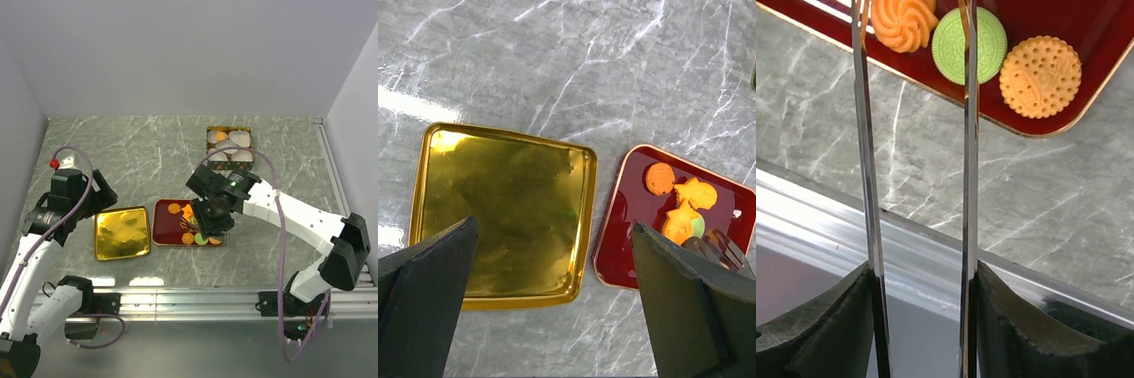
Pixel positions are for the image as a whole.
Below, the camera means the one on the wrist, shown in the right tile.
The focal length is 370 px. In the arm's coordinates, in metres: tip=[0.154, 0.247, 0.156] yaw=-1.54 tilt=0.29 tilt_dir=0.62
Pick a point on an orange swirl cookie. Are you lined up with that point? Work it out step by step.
Orange swirl cookie: pixel (904, 24)
Where the gripper would land: (965, 130)
Error right in the picture ~ -0.036 m
Error up in the picture ~ 0.069 m
Picture right, in the arm's axes = (cos(yaw), sin(yaw)) = (cos(-1.54), sin(-1.54)) = (0.031, -1.000)
Picture up, in the arm's axes = (-sin(yaw), cos(yaw)) = (1.000, 0.031)
Move = error right * picture right + error up * picture up = -0.036 * (0.031, -1.000) + 0.069 * (1.000, 0.031) = (0.068, 0.038) m
Target = tip + move = (0.154, 0.247) + (0.068, 0.038) = (0.222, 0.285) m
Length of the move = sqrt(0.068**2 + 0.038**2) = 0.078 m
Lined up (within 0.02 m)? 0.078 >= 0.02, so no
